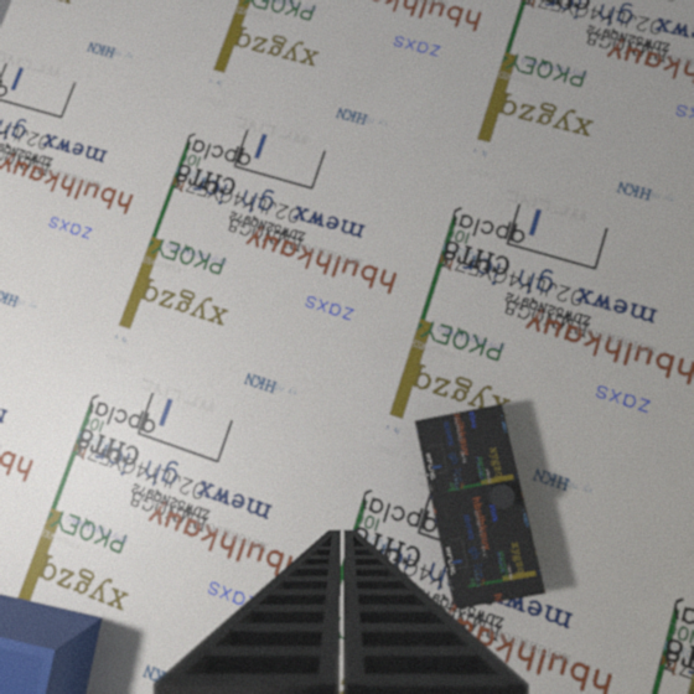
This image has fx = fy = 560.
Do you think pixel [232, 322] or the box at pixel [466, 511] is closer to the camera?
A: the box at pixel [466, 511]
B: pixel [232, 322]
A
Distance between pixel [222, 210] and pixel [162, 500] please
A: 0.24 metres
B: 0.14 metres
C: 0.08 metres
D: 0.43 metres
A
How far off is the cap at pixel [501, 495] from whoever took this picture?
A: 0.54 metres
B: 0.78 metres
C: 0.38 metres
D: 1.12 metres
C
